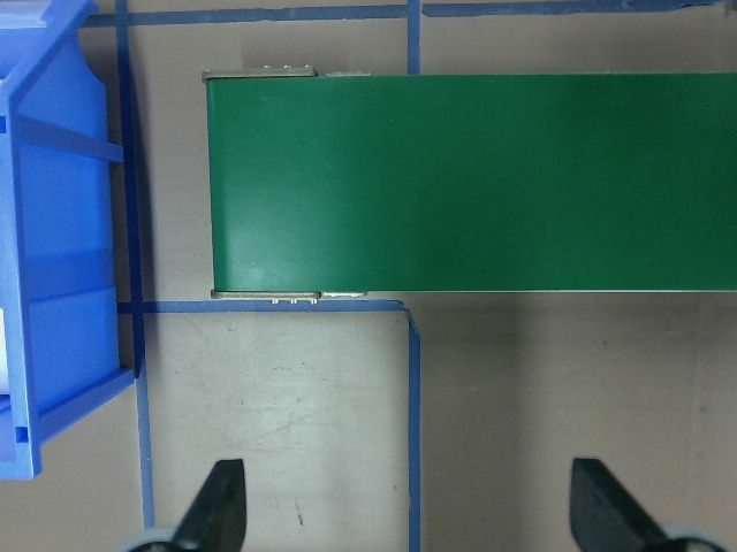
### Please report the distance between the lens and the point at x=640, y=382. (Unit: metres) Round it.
0.45 m

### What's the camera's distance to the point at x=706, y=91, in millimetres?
361 mm

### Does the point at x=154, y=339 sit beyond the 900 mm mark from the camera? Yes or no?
No

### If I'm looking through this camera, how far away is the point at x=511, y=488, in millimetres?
468 mm

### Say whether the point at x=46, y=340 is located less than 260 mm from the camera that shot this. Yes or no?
No

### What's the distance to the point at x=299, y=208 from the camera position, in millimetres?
379 mm

